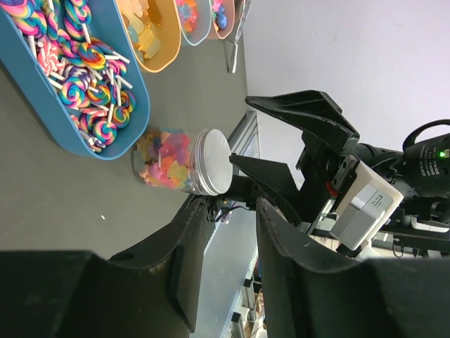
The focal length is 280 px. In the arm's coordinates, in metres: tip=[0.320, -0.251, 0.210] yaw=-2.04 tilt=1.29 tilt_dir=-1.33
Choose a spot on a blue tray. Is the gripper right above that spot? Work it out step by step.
Blue tray: at (17, 59)
Going straight down, the gripper lands at: (7, 177)
Offset right in the image ≈ 0.000 m
Offset up in the image ≈ 0.088 m
Image right, in the arm's axes = (cos(yaw), sin(yaw)) = (cos(-2.04), sin(-2.04)) = (-0.452, -0.892)
Image up, in the arm's axes = (-sin(yaw), cos(yaw)) = (0.892, -0.452)
Move = offset right * image right + offset up * image up = 0.000 * (-0.452, -0.892) + 0.088 * (0.892, -0.452) = (0.078, -0.040) m
Target = tip + move = (0.320, -0.251) + (0.078, -0.040) = (0.398, -0.291) m
Distance to move = sqrt(0.078^2 + (-0.040)^2) = 0.088 m
Lined up (within 0.02 m)? 0.088 >= 0.02, so no
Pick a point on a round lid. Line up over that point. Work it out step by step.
Round lid: at (216, 168)
Going straight down, the gripper lands at: (7, 177)
Offset right in the image ≈ 0.180 m
Offset up in the image ≈ -0.019 m (measured parallel to the ground, though from here the point appears above the landing spot)
Image right, in the arm's axes = (cos(yaw), sin(yaw)) = (cos(-2.04), sin(-2.04)) = (-0.452, -0.892)
Image up, in the arm's axes = (-sin(yaw), cos(yaw)) = (0.892, -0.452)
Move = offset right * image right + offset up * image up = 0.180 * (-0.452, -0.892) + (-0.019) * (0.892, -0.452) = (-0.098, -0.152) m
Target = tip + move = (0.320, -0.251) + (-0.098, -0.152) = (0.222, -0.403) m
Distance to move = sqrt((-0.098)^2 + (-0.152)^2) = 0.181 m
Lined up before moving (within 0.02 m)? 0.181 >= 0.02, so no
